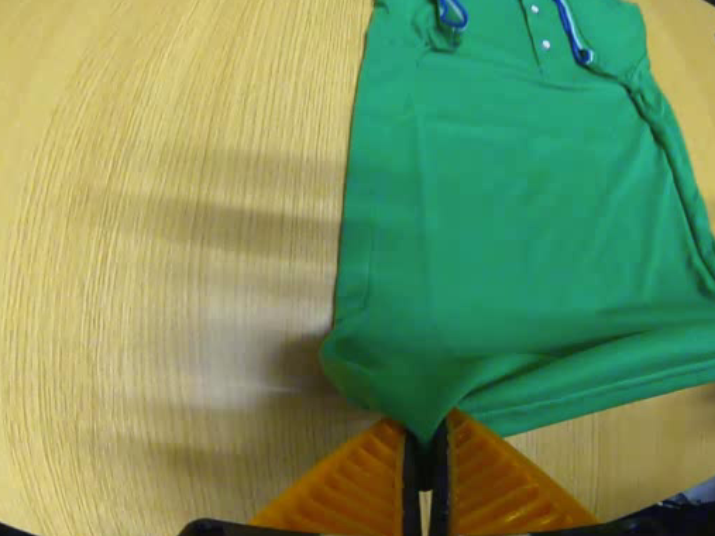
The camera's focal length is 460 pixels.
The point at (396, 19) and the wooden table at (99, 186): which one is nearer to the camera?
The wooden table at (99, 186).
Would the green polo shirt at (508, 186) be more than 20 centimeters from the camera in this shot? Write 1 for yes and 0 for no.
1
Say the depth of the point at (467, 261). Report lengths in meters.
0.255 meters.
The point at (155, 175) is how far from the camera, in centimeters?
24.2 centimeters.
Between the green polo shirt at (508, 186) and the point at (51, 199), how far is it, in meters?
0.290 meters.
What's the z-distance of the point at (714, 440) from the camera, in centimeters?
25.4 centimeters.
